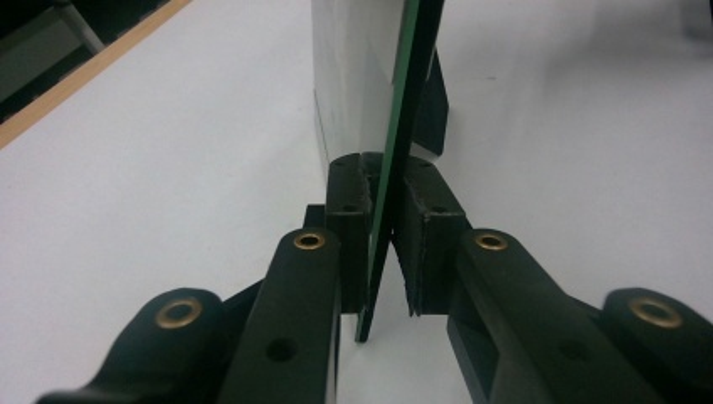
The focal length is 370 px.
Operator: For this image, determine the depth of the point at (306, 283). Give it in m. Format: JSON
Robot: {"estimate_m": 0.066}
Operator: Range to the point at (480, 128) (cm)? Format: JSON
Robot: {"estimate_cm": 23.1}
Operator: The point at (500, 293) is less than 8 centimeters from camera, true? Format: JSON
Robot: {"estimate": true}
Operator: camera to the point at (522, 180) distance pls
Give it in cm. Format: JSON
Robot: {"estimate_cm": 20.2}
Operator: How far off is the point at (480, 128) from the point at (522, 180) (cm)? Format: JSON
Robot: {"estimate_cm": 4.8}
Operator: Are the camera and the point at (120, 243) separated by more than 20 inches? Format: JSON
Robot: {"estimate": false}
